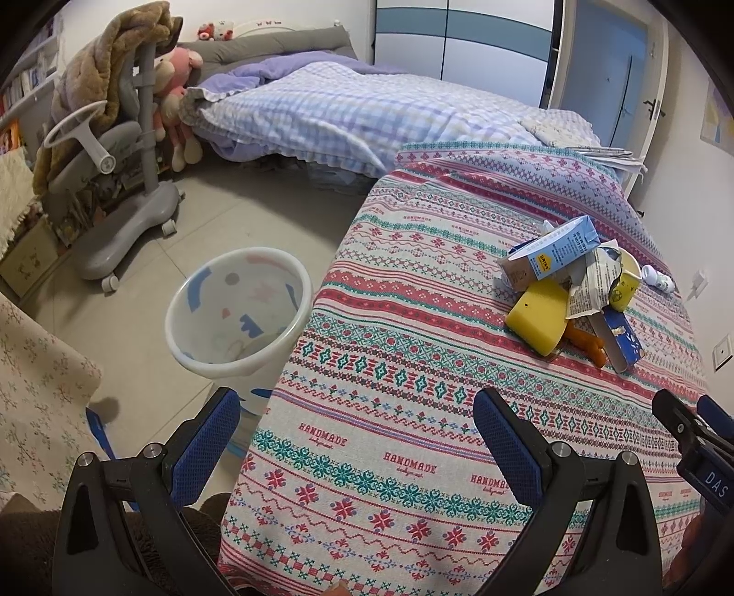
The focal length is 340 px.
The z-distance from the camera to the spot at (363,448) is 8.0 inches.
The Euclidean distance from the spot at (363,448) to the spot at (513,155) measures 19.7 inches.
The estimated distance from the spot at (455,281) to the spot at (261,295) is 10.9 inches.
The spot at (337,420) has a depth from the camera of 8.6 inches.
The nearer to the camera, of the spot at (455,281) and the spot at (261,295), is the spot at (455,281).
From the camera's viewpoint, the farther of the spot at (390,311) and the spot at (513,155) is the spot at (513,155).
